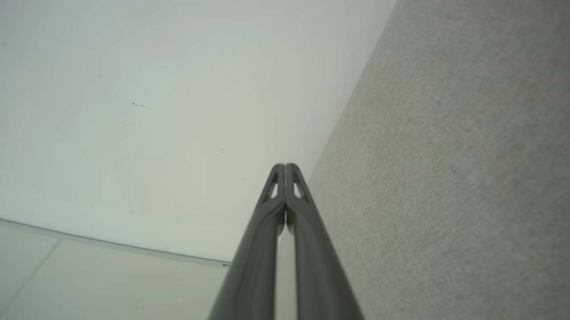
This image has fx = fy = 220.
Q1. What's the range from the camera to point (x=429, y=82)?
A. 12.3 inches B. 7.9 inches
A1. B.

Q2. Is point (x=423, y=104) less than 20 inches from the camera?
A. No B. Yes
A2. B.

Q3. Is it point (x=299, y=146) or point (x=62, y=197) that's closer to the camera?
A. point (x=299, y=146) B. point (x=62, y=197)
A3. A.

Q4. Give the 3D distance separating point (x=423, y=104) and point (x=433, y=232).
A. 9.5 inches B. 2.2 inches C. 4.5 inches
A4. C.

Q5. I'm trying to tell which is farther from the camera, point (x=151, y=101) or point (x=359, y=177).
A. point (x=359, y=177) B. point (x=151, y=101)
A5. B.

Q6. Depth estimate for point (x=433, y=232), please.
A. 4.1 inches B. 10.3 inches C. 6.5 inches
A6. C.

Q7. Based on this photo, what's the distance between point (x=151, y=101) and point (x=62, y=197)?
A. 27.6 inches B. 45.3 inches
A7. A.

